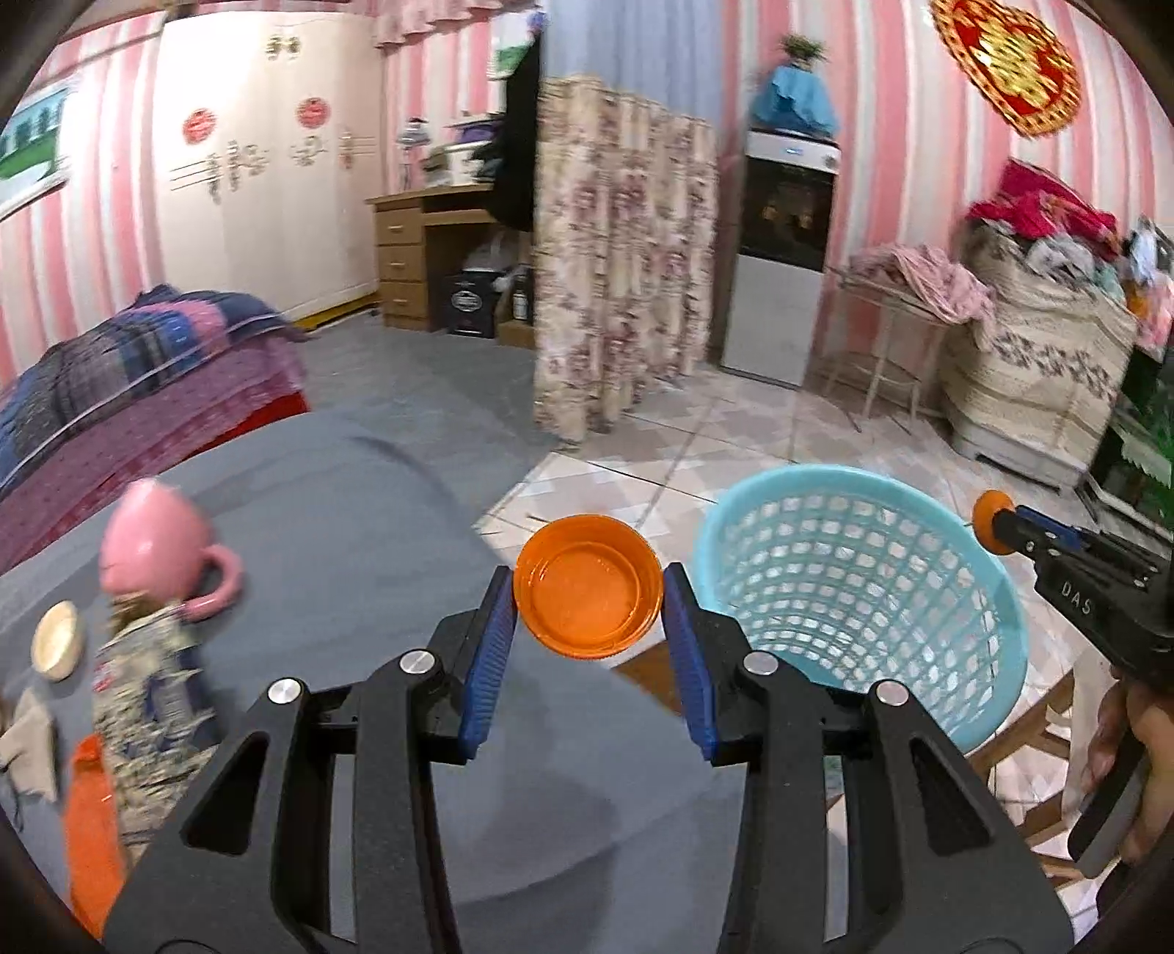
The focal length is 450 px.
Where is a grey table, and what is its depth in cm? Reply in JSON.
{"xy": [353, 529], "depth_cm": 26.5}
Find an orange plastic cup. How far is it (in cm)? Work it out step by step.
Pixel: (588, 584)
Edges: (588, 514), (588, 660)
Size in pixels = 660 − 514 = 146 px
Real size ≈ 4.0 cm
Distance = focal length × real size / size in pixels = 450 × 4.0 / 146 = 12.3 cm
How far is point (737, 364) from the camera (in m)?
1.76
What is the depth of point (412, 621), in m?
0.21
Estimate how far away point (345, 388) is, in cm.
160.5
